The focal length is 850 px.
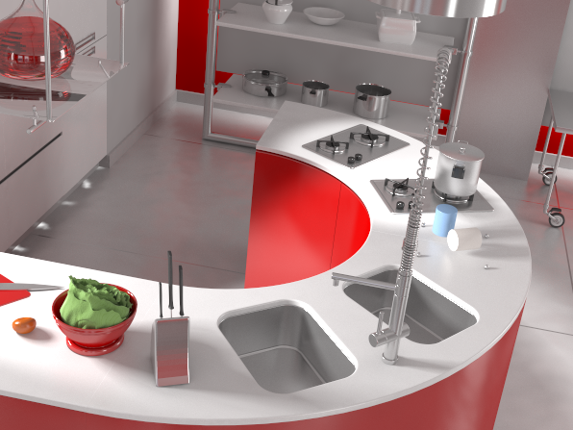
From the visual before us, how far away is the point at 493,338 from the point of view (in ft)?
8.71

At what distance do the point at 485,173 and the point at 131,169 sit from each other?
242cm

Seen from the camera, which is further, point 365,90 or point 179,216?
point 365,90

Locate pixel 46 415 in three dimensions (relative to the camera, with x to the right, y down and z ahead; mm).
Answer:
(-619, 518, 2288)

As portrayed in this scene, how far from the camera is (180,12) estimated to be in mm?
6259

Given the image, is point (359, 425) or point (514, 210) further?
point (514, 210)

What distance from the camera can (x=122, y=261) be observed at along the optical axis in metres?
4.51

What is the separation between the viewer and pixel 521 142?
576 centimetres

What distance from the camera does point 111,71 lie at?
2.28 m

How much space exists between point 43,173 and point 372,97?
208 centimetres

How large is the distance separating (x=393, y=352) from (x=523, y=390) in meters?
1.61

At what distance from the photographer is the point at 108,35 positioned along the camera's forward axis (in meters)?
5.06

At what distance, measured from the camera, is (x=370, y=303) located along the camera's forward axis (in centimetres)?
302

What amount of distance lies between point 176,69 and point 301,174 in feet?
9.78

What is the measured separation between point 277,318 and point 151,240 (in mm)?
2083

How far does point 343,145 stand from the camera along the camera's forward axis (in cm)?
386

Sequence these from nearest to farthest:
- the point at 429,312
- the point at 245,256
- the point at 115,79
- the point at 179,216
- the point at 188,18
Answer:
1. the point at 429,312
2. the point at 245,256
3. the point at 179,216
4. the point at 115,79
5. the point at 188,18

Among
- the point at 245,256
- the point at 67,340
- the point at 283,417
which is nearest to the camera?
the point at 283,417

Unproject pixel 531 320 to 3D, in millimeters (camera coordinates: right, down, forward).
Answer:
(1261, 546, 4338)

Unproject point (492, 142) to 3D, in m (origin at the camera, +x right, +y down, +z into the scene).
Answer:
(1.43, -0.50, 5.80)

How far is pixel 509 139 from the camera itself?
5766 millimetres

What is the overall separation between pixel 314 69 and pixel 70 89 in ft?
12.8

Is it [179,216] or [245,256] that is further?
[179,216]
